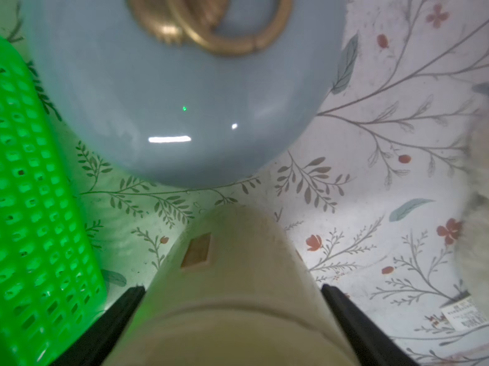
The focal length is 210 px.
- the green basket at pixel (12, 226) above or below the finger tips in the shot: Above.
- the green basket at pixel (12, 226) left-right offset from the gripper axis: Left: 3.9 inches.
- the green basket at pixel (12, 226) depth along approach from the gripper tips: 0.5 inches.
